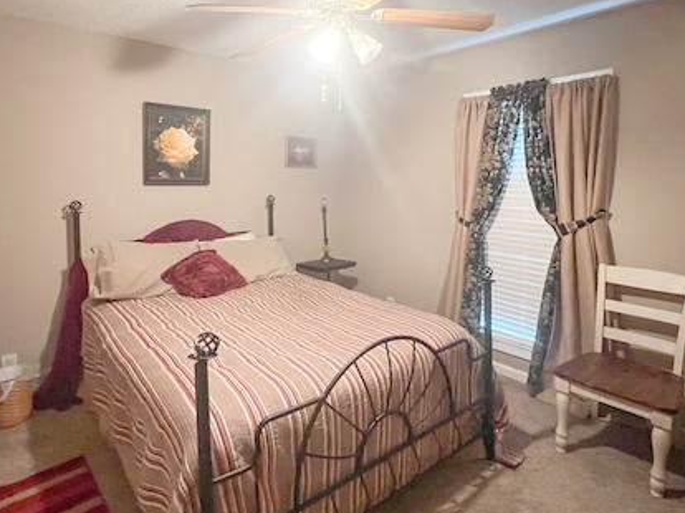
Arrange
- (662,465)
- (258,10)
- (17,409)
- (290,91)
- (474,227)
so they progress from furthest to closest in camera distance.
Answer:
1. (290,91)
2. (474,227)
3. (17,409)
4. (662,465)
5. (258,10)

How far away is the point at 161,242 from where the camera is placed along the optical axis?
3288 mm

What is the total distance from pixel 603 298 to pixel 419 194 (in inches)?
64.5

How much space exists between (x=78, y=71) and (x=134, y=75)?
0.37 m

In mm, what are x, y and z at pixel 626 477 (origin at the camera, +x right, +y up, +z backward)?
(1390, -1060, -2330)

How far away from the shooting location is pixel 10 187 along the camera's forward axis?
8.92 ft

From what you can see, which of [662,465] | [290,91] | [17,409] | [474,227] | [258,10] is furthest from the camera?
[290,91]

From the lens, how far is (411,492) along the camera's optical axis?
221cm

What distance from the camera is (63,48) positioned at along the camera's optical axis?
2.75 m

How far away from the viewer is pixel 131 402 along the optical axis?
186cm

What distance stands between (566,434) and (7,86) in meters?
3.90

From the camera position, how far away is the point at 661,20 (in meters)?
2.39

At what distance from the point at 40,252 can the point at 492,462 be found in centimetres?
304

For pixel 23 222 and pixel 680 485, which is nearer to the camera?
pixel 680 485

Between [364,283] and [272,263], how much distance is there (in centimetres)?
134

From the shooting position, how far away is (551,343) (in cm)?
309

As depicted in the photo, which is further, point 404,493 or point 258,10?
point 404,493

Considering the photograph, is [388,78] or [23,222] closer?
[23,222]

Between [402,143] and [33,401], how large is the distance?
10.9 ft

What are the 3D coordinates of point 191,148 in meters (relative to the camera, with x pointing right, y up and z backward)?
(-1.23, 0.89, -3.42)

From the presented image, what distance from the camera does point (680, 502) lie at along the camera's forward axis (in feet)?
7.11

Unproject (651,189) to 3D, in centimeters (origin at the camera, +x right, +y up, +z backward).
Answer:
(180, 41, -257)

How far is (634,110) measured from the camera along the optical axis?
8.41ft
